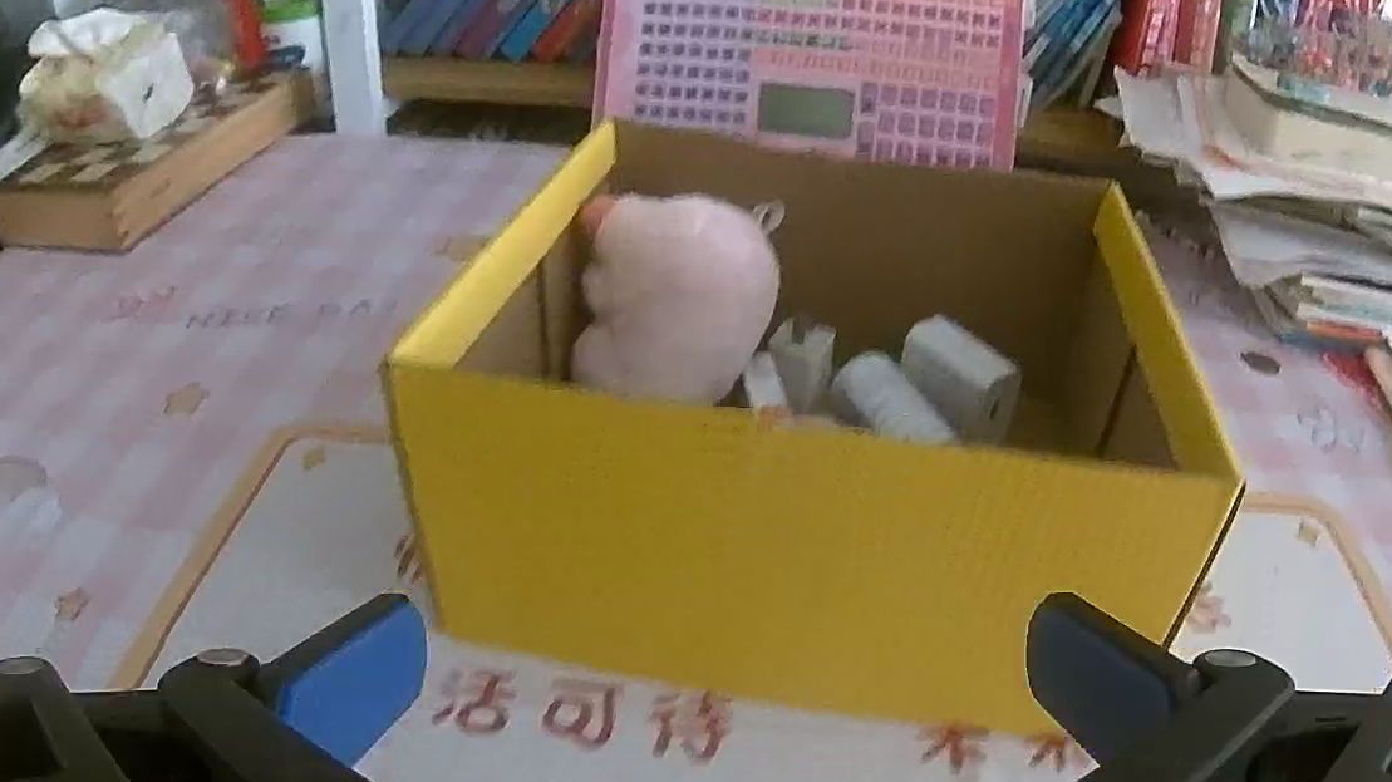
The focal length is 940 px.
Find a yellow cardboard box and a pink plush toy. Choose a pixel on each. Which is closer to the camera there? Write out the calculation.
Yellow cardboard box: at (816, 547), depth ~ 25.9 cm
Pink plush toy: at (677, 295), depth ~ 37.6 cm
Depths: 25.9 < 37.6
Closer: yellow cardboard box
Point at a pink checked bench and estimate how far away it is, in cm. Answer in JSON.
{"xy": [165, 347], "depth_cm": 46.9}
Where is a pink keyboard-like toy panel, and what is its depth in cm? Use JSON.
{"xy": [816, 33], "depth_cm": 67.1}
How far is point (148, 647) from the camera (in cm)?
30.0
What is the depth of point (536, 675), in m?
0.311
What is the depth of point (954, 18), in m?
0.659
